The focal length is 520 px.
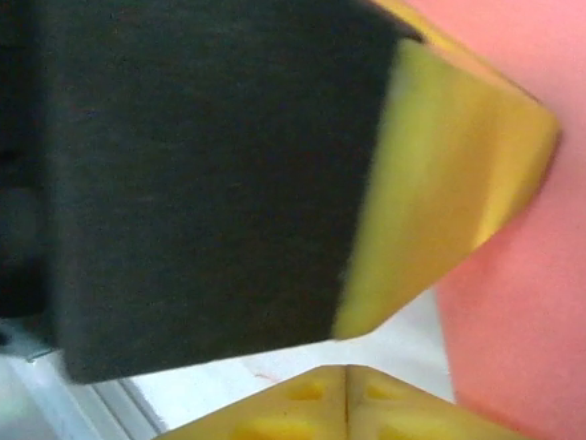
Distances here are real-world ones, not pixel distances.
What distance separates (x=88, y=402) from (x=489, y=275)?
0.25m

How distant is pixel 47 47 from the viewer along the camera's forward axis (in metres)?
0.04

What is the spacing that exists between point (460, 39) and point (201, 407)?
0.15 m

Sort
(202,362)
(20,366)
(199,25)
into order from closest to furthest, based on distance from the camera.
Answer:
(199,25)
(202,362)
(20,366)

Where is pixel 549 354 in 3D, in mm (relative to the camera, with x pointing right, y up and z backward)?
(43, -23, -85)

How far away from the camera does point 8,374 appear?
39.9cm

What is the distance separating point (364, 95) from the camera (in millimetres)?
46

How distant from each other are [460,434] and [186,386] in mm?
139

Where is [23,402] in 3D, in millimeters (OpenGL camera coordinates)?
(-190, -129, -389)

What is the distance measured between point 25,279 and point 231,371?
104mm

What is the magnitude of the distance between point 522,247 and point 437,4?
0.04 m

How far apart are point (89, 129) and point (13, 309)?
35 mm

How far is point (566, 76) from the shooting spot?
0.07 m

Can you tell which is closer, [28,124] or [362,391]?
[28,124]

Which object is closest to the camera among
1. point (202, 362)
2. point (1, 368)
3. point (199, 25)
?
point (199, 25)

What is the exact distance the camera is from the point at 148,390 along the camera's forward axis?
0.709ft

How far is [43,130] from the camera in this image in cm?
4.7

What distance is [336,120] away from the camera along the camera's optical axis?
4.7 cm

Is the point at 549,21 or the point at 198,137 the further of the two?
the point at 549,21

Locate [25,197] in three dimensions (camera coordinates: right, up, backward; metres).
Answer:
(-0.029, 0.003, -0.060)

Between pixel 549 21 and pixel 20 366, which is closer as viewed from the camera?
pixel 549 21

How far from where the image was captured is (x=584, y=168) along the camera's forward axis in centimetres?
7.2

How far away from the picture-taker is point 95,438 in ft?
0.93
